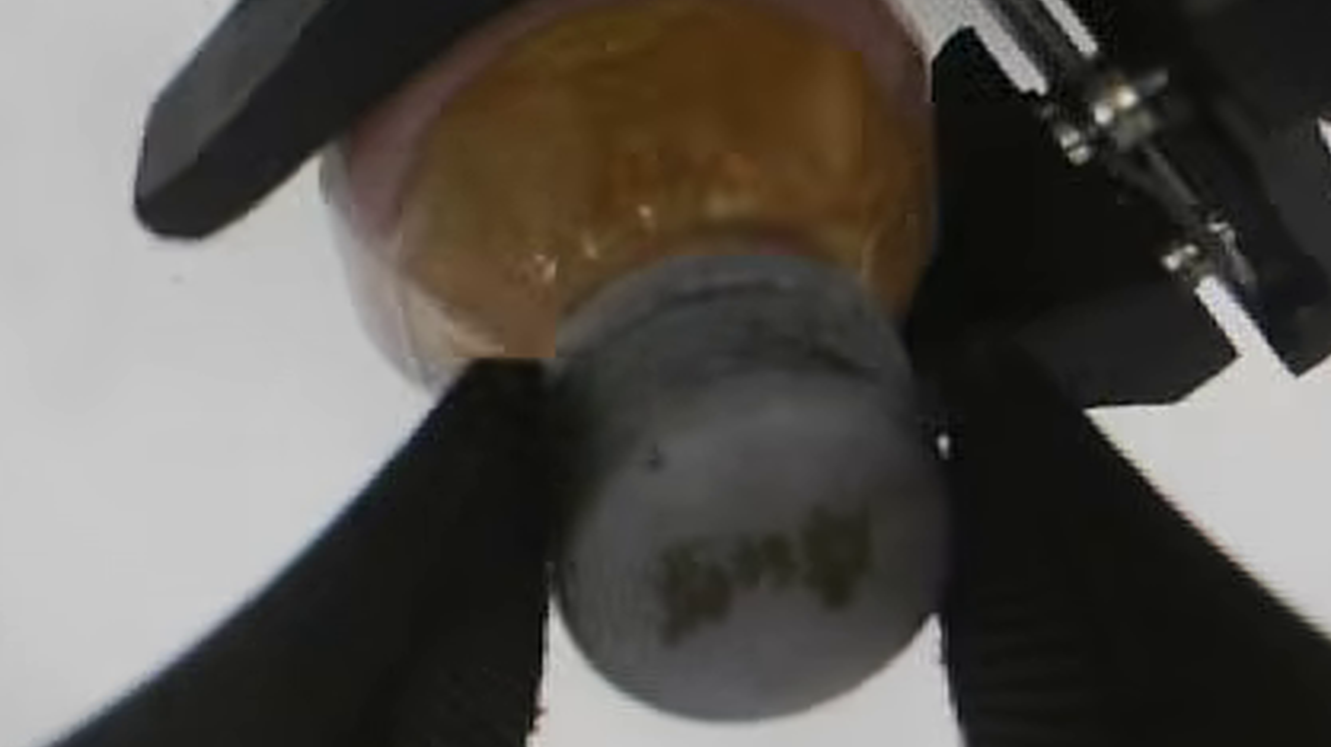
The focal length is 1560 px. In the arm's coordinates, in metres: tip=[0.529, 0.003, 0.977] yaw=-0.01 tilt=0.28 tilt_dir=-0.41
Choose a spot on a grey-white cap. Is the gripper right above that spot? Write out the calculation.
Grey-white cap: pixel (745, 528)
Spot straight below the gripper: (751, 473)
Error right in the picture ≈ -0.004 m
Error up in the picture ≈ 0.009 m, after correcting for the viewing angle (in raw pixels, the point is below the landing spot)
Picture right, in the arm's axes = (cos(yaw), sin(yaw)) = (cos(-0.01), sin(-0.01)) = (1.000, -0.010)
Picture up, in the arm's axes = (-sin(yaw), cos(yaw)) = (0.010, 1.000)
Move = error right × picture right + error up × picture up = -0.004 × (1.000, -0.010) + 0.009 × (0.010, 1.000) = (-0.004, 0.009) m
Goal = tip + move = (0.529, 0.003) + (-0.004, 0.009) = (0.525, 0.012) m
Length of the move = √((-0.004)² + 0.009²) = 0.010 m
Lined up (within 0.02 m)? 0.010 < 0.02, so yes
